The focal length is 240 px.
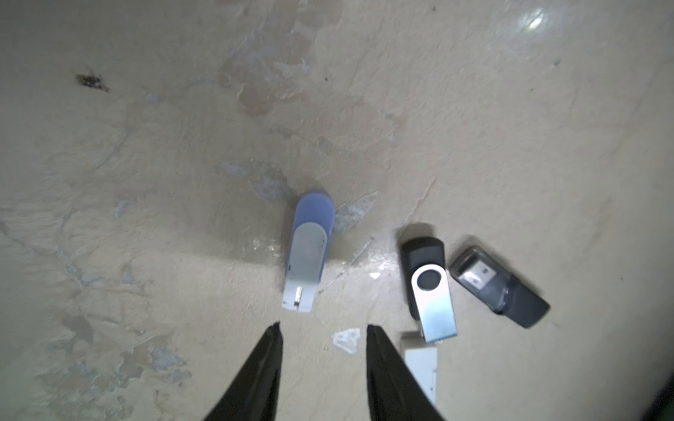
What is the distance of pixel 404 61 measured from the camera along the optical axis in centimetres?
9.7

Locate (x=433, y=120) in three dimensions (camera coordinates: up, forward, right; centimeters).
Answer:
(3.5, 10.4, 4.5)

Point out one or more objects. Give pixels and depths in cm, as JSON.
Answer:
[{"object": "white drive", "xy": [420, 361], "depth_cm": 13.3}, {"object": "blue drive", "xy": [310, 252], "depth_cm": 11.1}]

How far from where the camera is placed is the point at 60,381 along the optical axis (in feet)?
0.473

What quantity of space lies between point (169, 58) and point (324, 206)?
0.086 meters

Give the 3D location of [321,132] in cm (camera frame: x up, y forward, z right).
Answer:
(3.0, 10.5, -0.4)

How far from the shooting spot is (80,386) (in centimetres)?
14.5

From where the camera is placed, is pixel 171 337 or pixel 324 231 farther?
pixel 171 337

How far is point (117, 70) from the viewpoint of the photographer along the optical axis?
9.8 centimetres

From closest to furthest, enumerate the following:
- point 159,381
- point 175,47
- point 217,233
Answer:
point 175,47 → point 217,233 → point 159,381

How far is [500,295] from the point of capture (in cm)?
11.8

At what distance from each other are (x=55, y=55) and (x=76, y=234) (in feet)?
0.250

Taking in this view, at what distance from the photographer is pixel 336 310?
13.1 cm

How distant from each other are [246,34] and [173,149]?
5.7 centimetres

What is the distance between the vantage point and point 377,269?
4.88 inches

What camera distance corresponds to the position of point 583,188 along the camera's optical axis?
0.112m

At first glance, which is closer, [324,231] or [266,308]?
[324,231]

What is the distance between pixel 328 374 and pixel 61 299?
154mm
